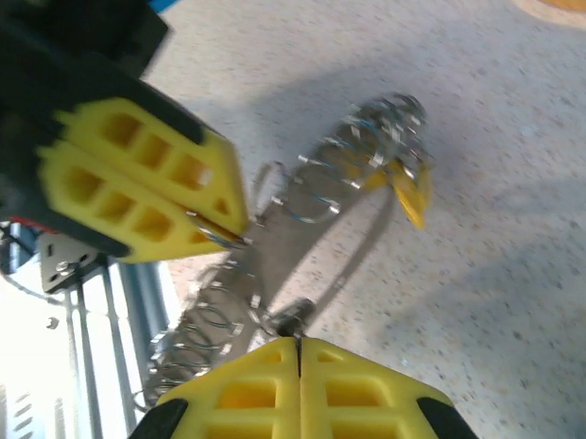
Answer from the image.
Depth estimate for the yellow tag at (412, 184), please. approx. 154 millimetres
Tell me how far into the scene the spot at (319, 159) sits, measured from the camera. approx. 128 millimetres
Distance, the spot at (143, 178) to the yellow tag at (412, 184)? approx. 104 millimetres
